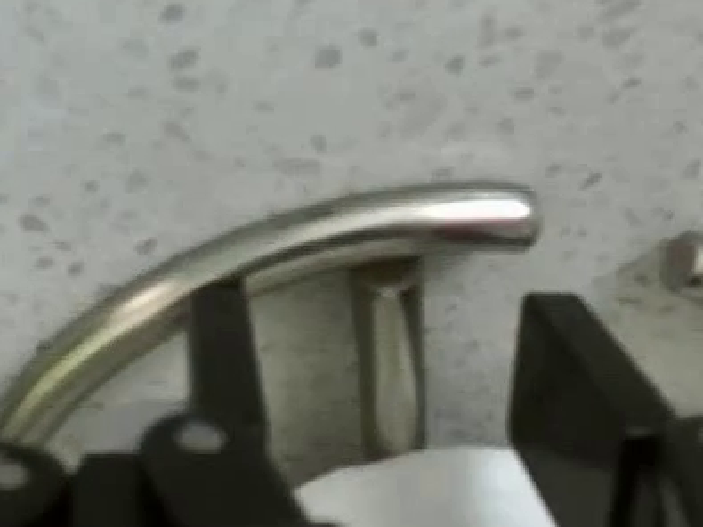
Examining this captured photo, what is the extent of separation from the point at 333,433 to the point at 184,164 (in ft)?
0.195

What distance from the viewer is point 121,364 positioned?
182mm

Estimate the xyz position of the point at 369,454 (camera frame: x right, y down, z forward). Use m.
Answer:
(0.002, 0.029, 0.203)

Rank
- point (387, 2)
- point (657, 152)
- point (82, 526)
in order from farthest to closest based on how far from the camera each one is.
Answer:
point (657, 152) > point (387, 2) > point (82, 526)

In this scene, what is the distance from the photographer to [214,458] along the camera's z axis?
123 millimetres

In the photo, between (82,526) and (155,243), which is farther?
(155,243)

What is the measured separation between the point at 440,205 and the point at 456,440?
0.052m

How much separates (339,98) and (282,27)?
1.3 centimetres

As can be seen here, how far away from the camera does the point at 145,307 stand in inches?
6.91

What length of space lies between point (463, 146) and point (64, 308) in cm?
5.7

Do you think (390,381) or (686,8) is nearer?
(686,8)

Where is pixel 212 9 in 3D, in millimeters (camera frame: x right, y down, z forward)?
(-16, -29, 148)

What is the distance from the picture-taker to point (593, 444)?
0.149 meters

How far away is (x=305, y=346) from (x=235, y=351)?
0.146 feet

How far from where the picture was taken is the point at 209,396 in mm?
136

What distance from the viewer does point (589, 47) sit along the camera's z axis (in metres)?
0.164

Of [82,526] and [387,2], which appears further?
[387,2]

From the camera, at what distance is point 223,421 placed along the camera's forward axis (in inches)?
5.08

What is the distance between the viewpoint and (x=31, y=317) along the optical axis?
176 mm

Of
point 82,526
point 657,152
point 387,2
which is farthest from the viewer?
point 657,152

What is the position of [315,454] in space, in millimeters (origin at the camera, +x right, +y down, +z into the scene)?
(-6, 30, 206)

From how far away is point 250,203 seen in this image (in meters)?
0.170

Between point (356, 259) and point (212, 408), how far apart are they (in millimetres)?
50
